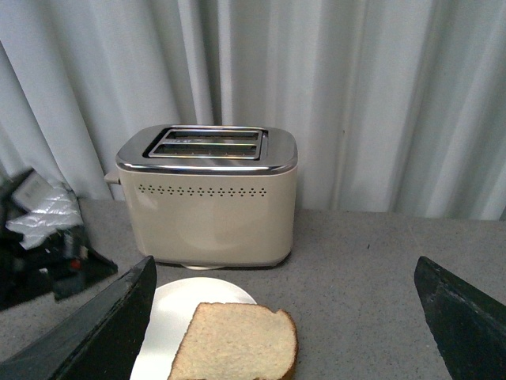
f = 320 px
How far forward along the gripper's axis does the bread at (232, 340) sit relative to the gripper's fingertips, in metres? 0.153 metres.
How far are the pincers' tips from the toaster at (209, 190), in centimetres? 31.5 centimetres.
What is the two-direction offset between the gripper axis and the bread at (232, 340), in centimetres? 3.2 centimetres left, then 25.9 centimetres down.
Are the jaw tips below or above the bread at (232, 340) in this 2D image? Above.
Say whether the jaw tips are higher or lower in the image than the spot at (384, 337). Higher.
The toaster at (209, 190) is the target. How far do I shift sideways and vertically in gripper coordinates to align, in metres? 0.065 metres left, then 0.131 metres down.
